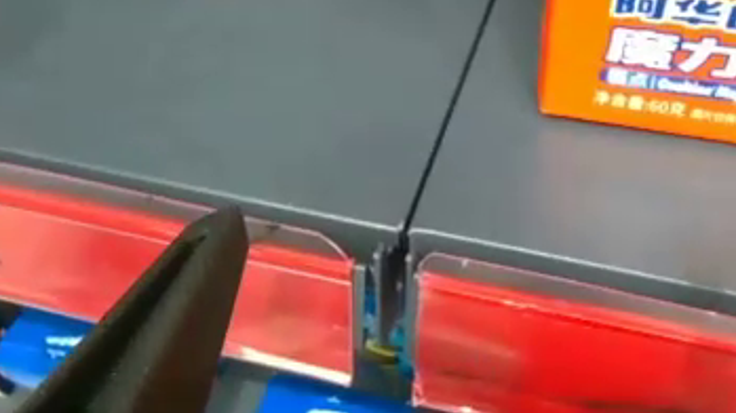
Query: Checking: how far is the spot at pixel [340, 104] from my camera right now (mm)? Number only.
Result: 212
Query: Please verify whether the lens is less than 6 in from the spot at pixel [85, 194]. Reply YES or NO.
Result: NO
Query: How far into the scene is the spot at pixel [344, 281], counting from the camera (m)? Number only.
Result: 0.180
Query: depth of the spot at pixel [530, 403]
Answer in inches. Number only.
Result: 6.9
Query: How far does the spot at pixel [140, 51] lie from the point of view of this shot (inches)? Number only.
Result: 9.4
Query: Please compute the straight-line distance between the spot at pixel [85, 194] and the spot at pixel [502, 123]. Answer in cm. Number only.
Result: 11.9
